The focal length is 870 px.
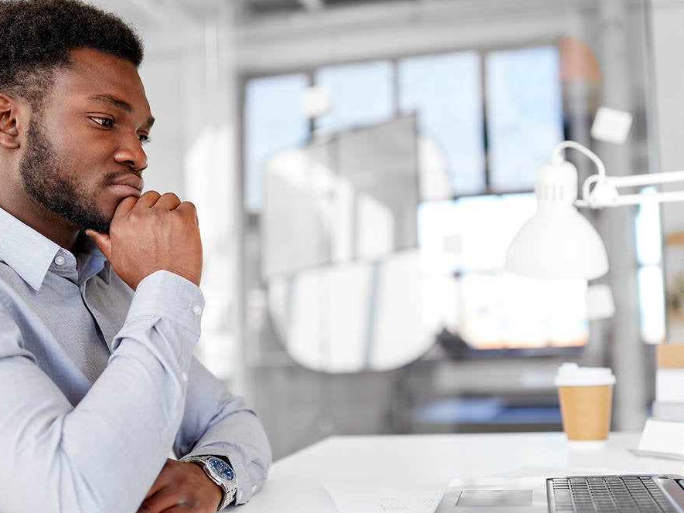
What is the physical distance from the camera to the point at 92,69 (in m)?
1.41

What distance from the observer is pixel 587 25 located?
10.9 ft

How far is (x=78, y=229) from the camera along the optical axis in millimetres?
1412

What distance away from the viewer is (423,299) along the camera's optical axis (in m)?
3.37

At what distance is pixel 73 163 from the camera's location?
1.35 metres

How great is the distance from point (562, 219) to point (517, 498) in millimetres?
696

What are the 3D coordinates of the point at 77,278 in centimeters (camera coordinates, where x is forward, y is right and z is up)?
(136, -42, -3)

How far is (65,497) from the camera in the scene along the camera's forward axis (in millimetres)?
921

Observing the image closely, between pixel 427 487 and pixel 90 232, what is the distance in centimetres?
66

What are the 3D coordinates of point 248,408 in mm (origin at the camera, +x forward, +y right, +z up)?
(1568, -170, -276)

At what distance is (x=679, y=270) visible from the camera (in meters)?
3.10

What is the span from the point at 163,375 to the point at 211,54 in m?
2.99

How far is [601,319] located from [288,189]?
53.6 inches

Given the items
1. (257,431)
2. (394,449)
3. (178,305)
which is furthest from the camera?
(394,449)

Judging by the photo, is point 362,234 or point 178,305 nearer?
point 178,305

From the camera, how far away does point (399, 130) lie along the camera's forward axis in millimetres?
3473

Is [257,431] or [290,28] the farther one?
[290,28]

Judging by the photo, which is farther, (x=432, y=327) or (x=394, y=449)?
(x=432, y=327)

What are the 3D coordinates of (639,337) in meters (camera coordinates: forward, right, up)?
(3.13, 1.07, -0.29)

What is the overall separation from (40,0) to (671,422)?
139 cm

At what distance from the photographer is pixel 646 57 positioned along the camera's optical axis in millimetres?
3226

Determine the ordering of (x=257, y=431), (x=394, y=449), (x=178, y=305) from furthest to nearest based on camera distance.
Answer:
(x=394, y=449)
(x=257, y=431)
(x=178, y=305)

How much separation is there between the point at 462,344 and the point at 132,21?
185cm
